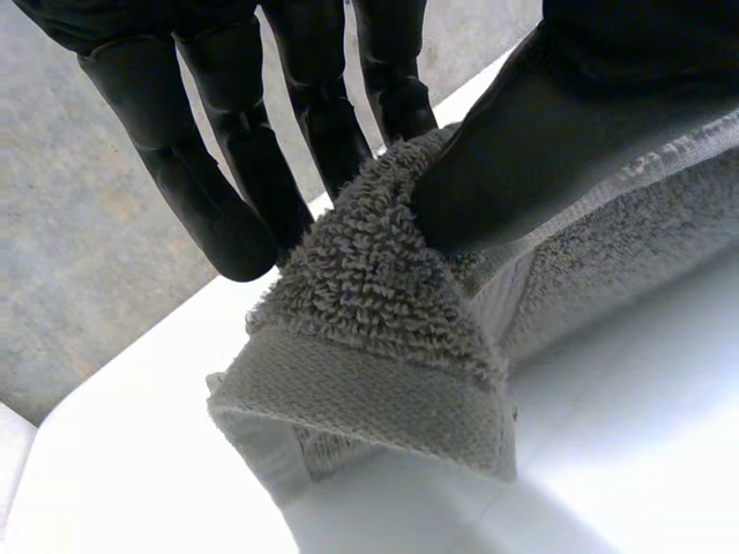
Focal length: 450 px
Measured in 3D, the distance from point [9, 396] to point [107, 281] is 17.9 cm.
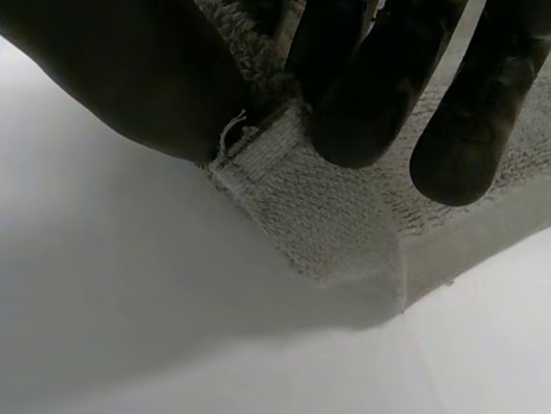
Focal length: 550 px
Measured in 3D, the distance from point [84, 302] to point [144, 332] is 1.5 cm.
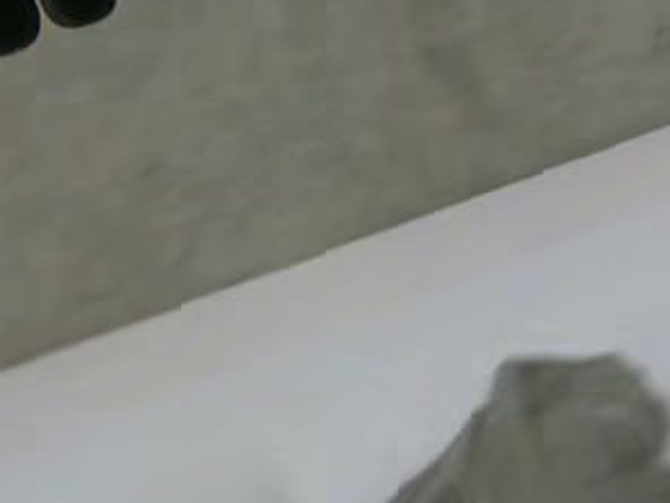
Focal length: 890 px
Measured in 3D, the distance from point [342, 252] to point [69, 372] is 20.7 cm.
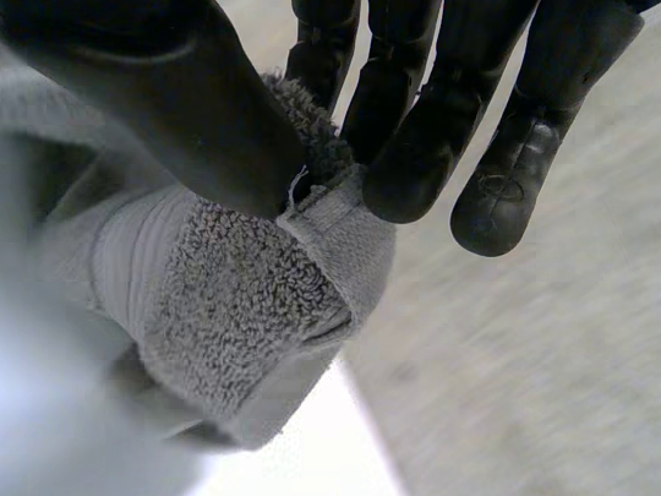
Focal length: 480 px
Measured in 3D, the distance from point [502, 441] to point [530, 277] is 19.0 cm.
